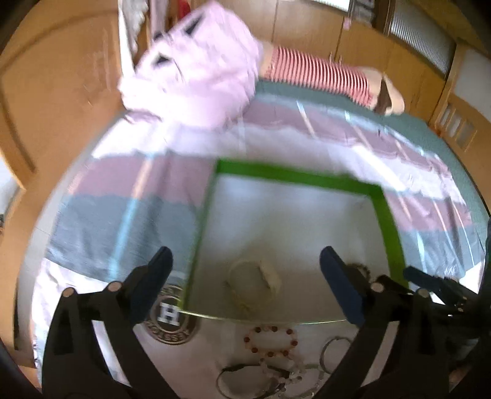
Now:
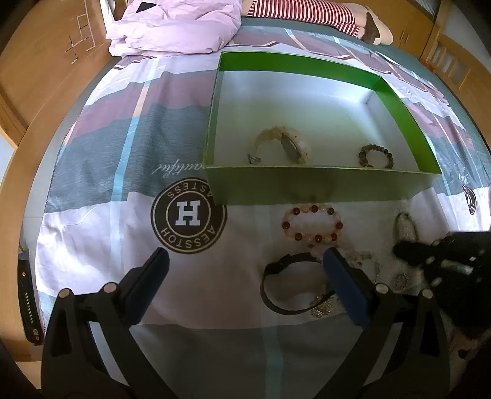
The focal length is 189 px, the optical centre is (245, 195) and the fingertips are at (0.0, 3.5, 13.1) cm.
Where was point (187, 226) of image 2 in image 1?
[168, 323]
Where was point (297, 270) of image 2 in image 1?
[248, 373]
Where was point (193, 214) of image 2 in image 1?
[173, 316]
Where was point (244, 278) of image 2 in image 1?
[206, 370]
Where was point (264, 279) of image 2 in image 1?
[221, 374]
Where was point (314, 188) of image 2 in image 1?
[277, 315]
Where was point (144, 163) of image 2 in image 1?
[136, 262]
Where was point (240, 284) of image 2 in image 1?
[202, 373]
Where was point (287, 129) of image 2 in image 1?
[263, 264]
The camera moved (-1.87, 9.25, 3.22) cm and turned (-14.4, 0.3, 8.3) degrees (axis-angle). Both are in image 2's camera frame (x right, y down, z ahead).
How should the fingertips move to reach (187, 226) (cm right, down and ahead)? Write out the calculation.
Same point in image 1: (168, 323)
Lens distortion: too large to triangulate
Depth by eye ≈ 18.5 cm
Right of the camera ≈ -5.9 cm
Down from the camera ≈ 3.1 cm
Offset = (right, down, depth) - fingertips = (-5.9, 3.1, 18.5) - (0.0, 3.5, 13.1) = (-5.9, -0.4, 5.4) cm
Between the fingers? no
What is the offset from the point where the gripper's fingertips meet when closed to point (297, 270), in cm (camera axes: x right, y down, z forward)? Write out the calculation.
Same point in image 1: (248, 373)
Lens distortion: too large to triangulate
Depth by eye ≈ 16.7 cm
Right of the camera ≈ 5.0 cm
Down from the camera ≈ 7.2 cm
Offset = (right, down, depth) - fingertips = (5.0, 7.2, 16.7) - (0.0, 3.5, 13.1) = (5.0, 3.7, 3.6) cm
Between the fingers? no
